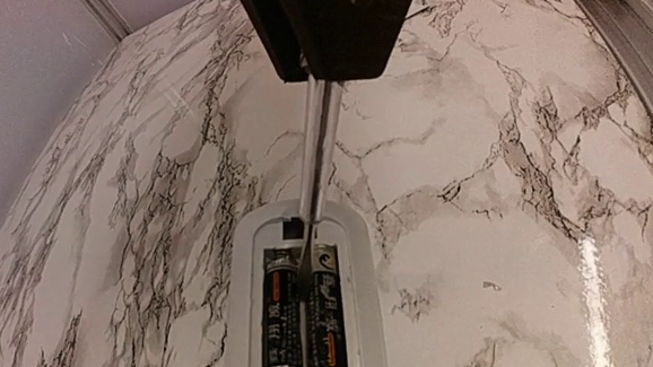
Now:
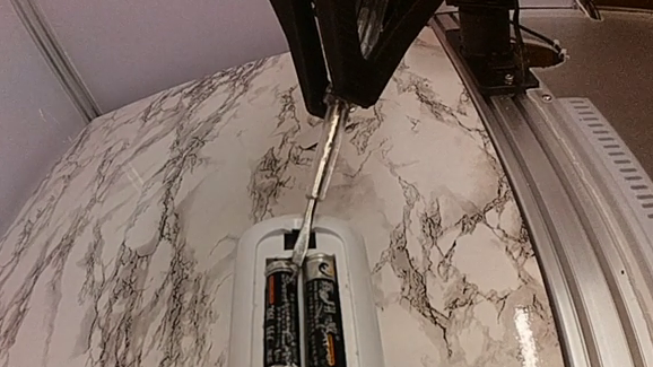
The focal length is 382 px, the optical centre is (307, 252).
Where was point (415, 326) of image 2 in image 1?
[545, 240]
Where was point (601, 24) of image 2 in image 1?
out of view
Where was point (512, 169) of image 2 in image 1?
[627, 62]
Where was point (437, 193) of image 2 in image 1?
[547, 81]
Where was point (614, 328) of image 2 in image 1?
out of view
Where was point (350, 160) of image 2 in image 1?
[433, 44]
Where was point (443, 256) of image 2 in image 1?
[567, 154]
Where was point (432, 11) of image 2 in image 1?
moved
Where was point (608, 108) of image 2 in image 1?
out of view
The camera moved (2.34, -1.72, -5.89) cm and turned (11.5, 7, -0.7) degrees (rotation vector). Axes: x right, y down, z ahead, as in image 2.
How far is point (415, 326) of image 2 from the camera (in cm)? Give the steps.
In image 1: (545, 240)
Lens distortion: too large to triangulate
Depth ≈ 21.6 cm
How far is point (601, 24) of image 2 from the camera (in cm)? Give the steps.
In image 1: out of view, so can't triangulate
Depth ≈ 40.5 cm
